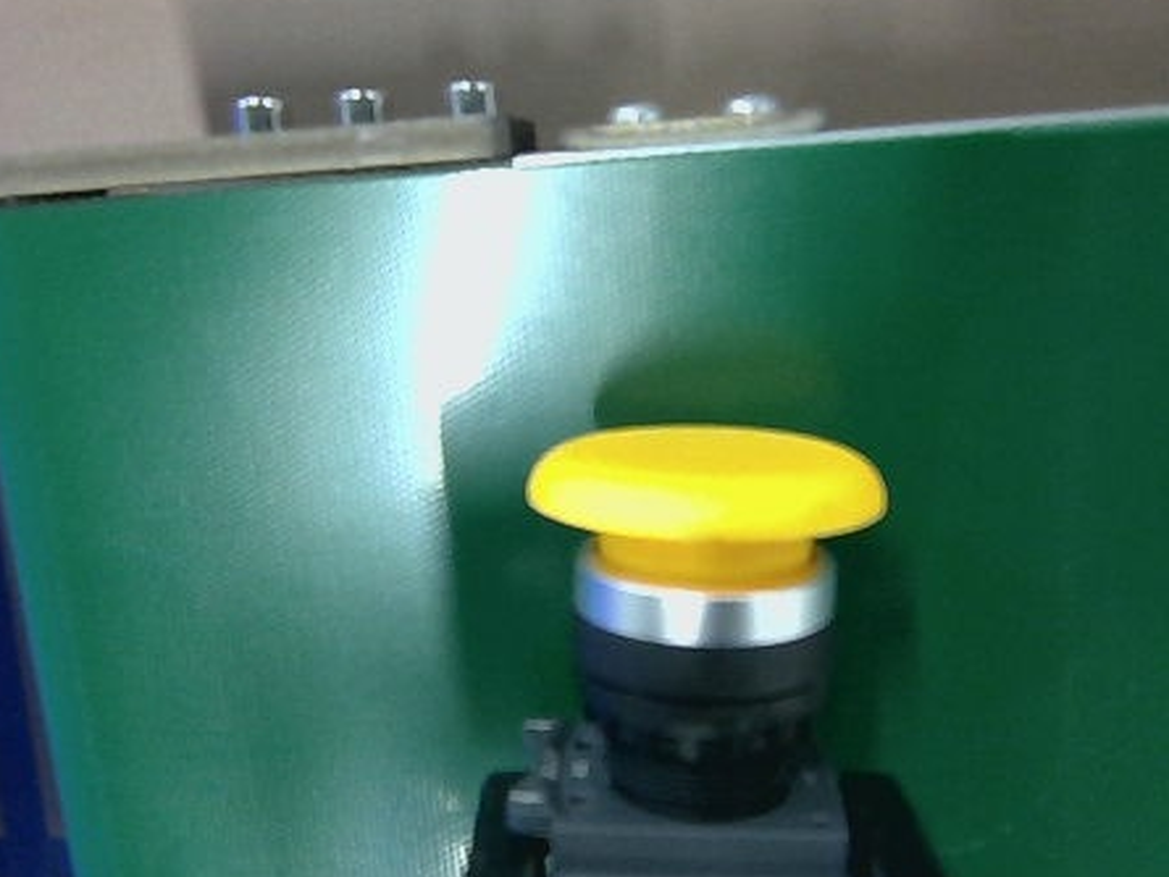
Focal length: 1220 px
How long is the yellow button seen at (692,505), as best you can tell? (in centimeters) Round it.
approx. 4cm

Where along the depth axis is the yellow button seen at (692,505), counting from the camera? (in centimeters) Round it.
approx. 13cm

